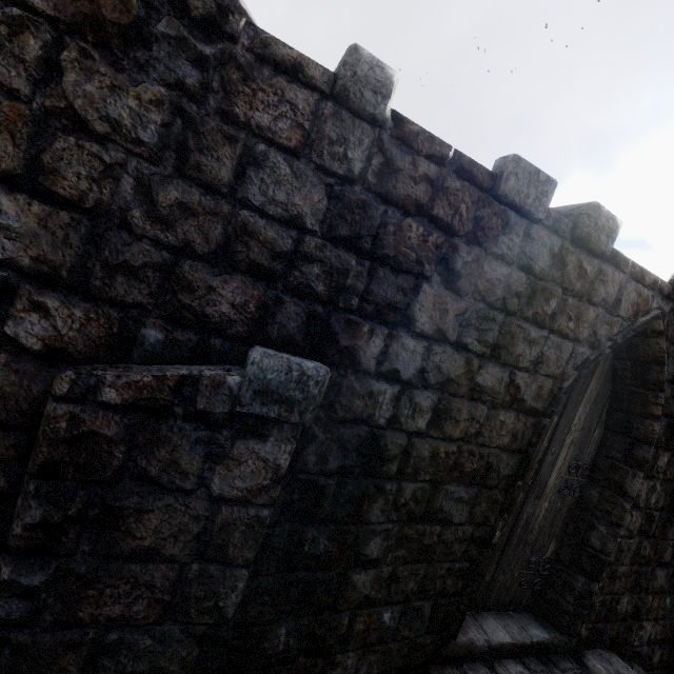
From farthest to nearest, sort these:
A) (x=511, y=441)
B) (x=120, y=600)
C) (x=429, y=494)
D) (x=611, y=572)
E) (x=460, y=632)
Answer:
(x=611, y=572) > (x=460, y=632) > (x=511, y=441) > (x=429, y=494) > (x=120, y=600)

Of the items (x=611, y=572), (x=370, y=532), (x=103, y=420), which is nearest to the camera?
(x=103, y=420)

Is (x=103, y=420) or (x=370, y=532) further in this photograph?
(x=370, y=532)

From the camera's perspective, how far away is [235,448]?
2.05 meters

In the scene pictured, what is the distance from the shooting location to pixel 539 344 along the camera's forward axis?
3.22 meters

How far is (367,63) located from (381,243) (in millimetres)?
1105

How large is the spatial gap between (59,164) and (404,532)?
3.64 meters

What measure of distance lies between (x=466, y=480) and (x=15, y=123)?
4077 mm

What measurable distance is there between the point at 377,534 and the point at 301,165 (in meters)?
2.98

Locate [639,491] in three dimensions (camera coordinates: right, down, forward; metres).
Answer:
(3.89, 1.98, 4.33)

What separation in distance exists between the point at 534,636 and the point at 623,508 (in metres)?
1.94

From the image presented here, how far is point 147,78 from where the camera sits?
185 cm

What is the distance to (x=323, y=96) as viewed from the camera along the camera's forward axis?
7.02 feet

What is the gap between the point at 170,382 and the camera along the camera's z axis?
187cm

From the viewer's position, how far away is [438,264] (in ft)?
8.72

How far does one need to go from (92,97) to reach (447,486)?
150 inches

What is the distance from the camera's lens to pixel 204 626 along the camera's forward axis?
2201 millimetres

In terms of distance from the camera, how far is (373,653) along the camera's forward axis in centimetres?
320

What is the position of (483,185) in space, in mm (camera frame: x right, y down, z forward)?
(1155, -1188, 2648)

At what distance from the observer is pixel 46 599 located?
1.85 m

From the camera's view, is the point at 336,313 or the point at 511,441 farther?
the point at 511,441

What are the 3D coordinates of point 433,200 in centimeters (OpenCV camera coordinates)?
(72, -102, 253)
